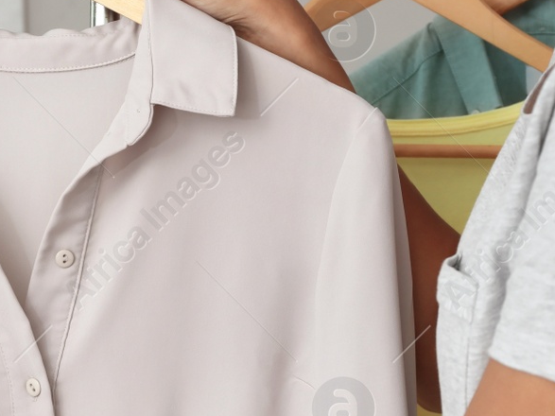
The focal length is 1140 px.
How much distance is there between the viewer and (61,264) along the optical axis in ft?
2.71

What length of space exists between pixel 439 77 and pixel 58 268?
723 millimetres

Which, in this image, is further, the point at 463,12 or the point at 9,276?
the point at 463,12

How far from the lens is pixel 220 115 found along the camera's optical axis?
83cm

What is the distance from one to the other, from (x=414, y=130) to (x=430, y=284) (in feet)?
1.17

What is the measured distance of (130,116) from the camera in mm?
819

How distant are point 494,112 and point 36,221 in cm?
59

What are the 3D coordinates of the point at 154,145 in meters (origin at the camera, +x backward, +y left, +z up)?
(-0.85, 0.09, 0.05)

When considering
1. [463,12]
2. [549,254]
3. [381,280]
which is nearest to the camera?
[549,254]

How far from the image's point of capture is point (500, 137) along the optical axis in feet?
4.19

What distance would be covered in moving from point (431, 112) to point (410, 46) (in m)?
0.09

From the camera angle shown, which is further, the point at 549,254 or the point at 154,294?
the point at 154,294

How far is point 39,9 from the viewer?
232 centimetres

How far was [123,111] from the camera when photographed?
2.70 feet

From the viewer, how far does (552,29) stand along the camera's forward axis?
55.2 inches

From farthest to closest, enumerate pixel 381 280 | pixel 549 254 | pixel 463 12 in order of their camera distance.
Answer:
pixel 463 12, pixel 381 280, pixel 549 254

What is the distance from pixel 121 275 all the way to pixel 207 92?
148 millimetres

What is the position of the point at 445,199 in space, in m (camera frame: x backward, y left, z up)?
(-1.30, -0.19, 0.01)

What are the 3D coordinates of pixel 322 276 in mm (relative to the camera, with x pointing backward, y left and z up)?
(-851, -33, -51)

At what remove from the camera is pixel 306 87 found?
861mm

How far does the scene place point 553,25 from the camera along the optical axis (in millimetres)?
1397

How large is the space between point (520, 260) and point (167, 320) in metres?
0.32
